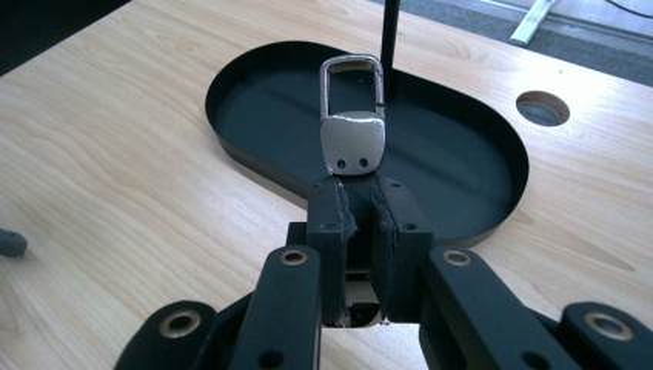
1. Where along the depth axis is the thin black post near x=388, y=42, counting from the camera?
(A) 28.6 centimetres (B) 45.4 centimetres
A
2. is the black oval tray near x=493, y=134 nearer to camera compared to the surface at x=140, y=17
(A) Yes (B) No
A
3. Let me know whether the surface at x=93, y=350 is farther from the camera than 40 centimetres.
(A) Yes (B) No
B
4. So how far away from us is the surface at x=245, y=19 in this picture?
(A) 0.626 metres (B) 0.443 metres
B
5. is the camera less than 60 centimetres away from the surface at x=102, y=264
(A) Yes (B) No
A
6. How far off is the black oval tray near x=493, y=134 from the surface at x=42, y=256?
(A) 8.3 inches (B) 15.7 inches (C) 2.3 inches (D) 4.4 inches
B
